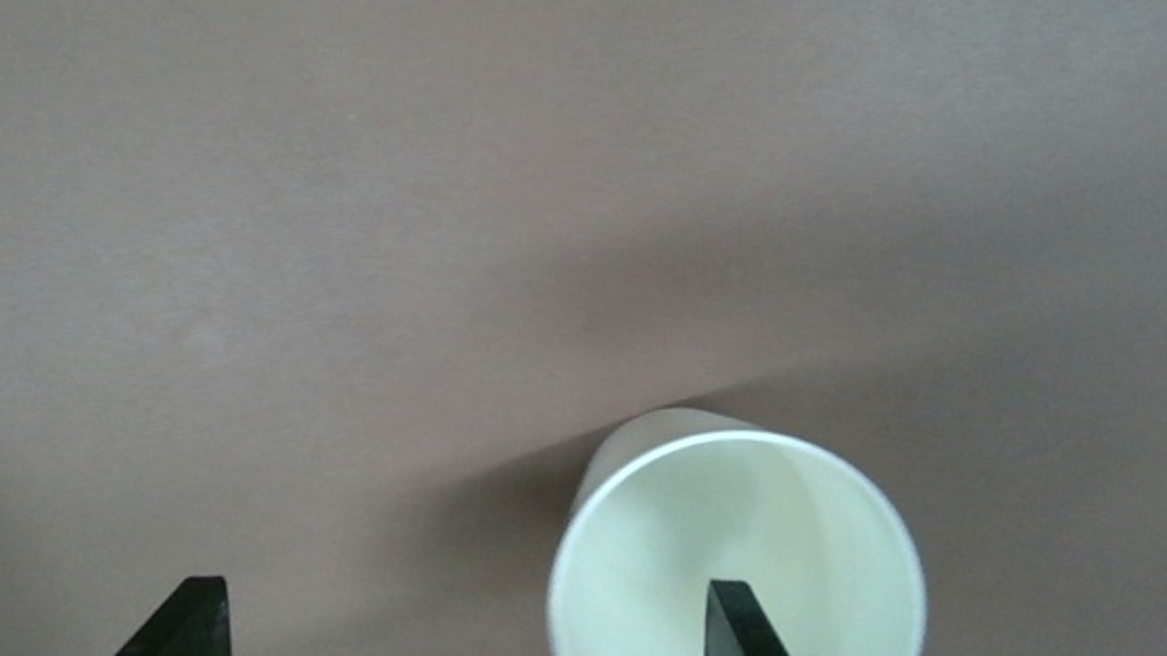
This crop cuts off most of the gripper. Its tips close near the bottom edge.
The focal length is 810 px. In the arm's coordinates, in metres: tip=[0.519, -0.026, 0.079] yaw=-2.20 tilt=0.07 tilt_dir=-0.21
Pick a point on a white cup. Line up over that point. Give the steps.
White cup: pixel (694, 498)
Spot straight below the gripper: (493, 511)
Gap right in the image ≈ 0.061 m
Gap up in the image ≈ 0.004 m
Image right, in the arm's axes = (cos(yaw), sin(yaw)) = (cos(-2.20), sin(-2.20)) = (-0.589, -0.808)
Image up, in the arm's axes = (-sin(yaw), cos(yaw)) = (0.808, -0.589)
Move = gap right × image right + gap up × image up = 0.061 × (-0.589, -0.808) + 0.004 × (0.808, -0.589) = (-0.033, -0.052) m
Goal = tip + move = (0.519, -0.026) + (-0.033, -0.052) = (0.486, -0.078) m
Distance to move = √((-0.033)² + (-0.052)²) = 0.062 m
Lined up before moving (within 0.02 m)? 0.062 ≥ 0.02, so no
